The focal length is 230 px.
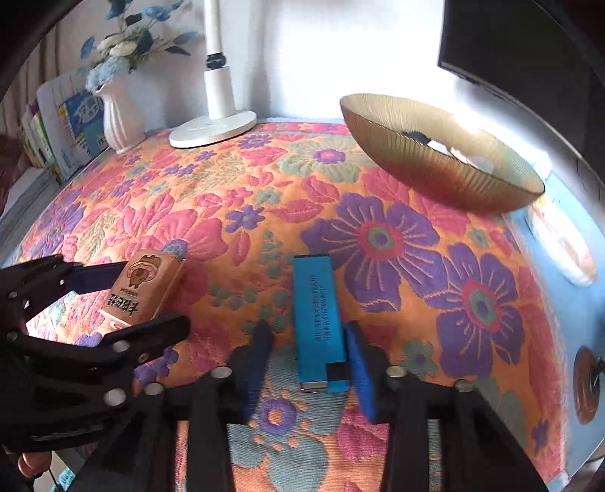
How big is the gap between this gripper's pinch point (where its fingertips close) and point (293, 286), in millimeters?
27

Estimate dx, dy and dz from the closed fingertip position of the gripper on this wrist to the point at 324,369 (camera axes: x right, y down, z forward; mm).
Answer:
(8, 10, -28)

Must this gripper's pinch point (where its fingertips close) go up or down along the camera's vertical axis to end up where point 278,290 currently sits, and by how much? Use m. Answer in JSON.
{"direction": "up", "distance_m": 0.023}

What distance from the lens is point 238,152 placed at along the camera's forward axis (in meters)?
0.27

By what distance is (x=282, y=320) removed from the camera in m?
0.13

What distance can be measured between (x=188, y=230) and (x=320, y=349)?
14.3 centimetres

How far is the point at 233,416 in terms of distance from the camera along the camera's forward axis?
0.06 m

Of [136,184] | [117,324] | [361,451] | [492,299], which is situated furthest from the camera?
[136,184]

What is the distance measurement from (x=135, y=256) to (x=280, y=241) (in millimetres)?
107

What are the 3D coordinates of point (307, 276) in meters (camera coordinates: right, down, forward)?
(0.002, 0.005, 0.135)

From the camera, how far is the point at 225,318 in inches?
5.06

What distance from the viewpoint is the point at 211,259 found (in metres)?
0.16

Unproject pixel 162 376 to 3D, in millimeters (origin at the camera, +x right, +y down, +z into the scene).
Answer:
(-80, 60, 103)

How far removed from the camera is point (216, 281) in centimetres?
14.5

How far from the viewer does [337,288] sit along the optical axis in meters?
0.14

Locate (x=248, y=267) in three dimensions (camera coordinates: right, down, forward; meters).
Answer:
(-0.038, -0.001, 0.153)

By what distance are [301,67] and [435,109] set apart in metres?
0.25

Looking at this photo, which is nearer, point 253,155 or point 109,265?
point 109,265

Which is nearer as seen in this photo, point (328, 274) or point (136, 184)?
point (328, 274)

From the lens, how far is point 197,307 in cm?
13.2

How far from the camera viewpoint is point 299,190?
209mm

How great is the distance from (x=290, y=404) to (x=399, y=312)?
0.08 m

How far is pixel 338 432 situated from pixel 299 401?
0.98 inches

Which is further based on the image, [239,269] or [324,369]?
[239,269]

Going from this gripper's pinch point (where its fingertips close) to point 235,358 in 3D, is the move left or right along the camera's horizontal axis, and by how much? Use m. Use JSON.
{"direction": "left", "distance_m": 0.029}

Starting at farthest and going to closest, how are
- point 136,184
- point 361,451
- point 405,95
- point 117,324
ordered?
1. point 405,95
2. point 136,184
3. point 117,324
4. point 361,451

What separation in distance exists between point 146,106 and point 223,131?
347 millimetres
